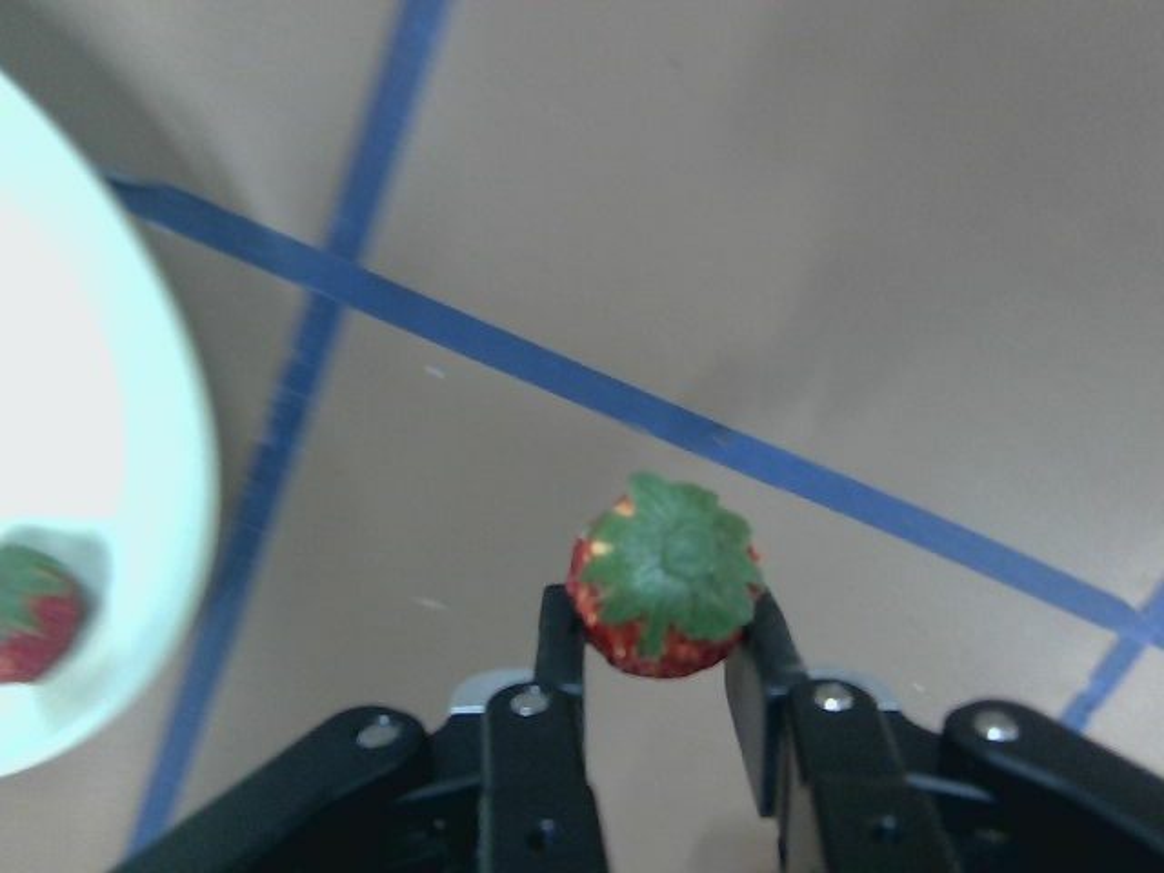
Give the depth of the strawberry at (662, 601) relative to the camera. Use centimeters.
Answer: 12.9 centimeters.
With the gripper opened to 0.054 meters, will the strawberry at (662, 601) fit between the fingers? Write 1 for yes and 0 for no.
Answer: 1
